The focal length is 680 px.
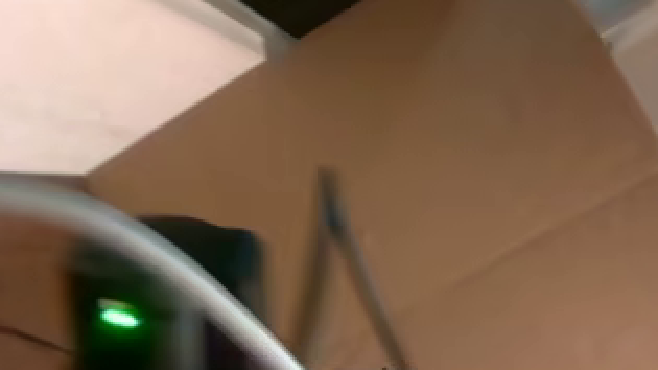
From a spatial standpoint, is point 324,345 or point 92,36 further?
point 324,345

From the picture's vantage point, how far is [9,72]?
2.290ft

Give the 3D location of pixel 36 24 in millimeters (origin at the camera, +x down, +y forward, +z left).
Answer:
(-151, 642, 274)

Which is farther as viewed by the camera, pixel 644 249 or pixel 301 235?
pixel 301 235

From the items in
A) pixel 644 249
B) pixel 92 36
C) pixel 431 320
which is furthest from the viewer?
pixel 431 320

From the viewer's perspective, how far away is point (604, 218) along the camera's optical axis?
889 millimetres

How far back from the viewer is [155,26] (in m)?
0.757

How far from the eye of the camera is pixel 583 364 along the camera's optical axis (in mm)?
899

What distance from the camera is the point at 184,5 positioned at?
2.519 ft

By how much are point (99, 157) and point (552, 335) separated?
0.713m

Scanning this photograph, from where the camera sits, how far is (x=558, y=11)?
894mm

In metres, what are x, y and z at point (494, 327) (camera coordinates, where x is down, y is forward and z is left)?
(0.195, 0.932, -0.228)

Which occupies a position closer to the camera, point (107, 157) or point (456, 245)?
point (456, 245)

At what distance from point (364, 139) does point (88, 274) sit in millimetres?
776

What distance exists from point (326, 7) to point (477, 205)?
0.365 metres

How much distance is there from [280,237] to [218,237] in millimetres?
758

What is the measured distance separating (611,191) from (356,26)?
422 millimetres

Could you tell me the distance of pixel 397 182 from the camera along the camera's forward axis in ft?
3.166

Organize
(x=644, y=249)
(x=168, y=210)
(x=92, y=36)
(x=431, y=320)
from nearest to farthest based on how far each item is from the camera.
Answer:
(x=92, y=36), (x=644, y=249), (x=431, y=320), (x=168, y=210)

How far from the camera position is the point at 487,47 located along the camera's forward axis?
3.037ft

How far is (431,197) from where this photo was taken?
3.127ft

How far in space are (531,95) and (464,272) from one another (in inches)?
10.27

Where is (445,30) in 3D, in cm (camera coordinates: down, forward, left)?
(-21.7, 94.3, -16.5)
